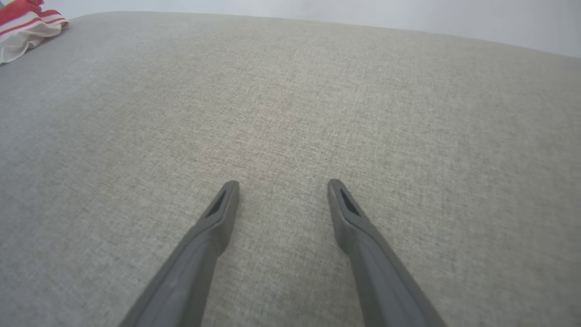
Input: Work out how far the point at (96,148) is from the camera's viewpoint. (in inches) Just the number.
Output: 5.1
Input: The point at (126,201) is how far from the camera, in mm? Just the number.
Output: 108
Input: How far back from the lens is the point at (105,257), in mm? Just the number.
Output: 94
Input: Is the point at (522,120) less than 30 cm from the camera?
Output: yes
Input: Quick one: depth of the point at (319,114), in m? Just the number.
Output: 0.134
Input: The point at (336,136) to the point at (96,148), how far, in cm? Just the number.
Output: 14.3
